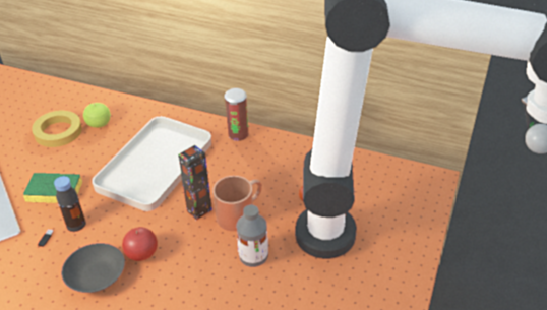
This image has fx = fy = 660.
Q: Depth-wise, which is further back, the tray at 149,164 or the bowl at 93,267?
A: the tray
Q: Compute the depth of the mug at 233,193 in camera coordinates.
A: 150 centimetres
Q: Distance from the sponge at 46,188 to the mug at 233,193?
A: 43 centimetres
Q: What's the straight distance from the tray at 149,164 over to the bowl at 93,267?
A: 32 centimetres
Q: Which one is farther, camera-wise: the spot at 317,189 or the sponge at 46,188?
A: the sponge at 46,188
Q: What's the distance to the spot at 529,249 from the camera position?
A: 242 centimetres
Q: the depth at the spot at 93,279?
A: 138 centimetres
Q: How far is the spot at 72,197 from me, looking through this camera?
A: 142 centimetres
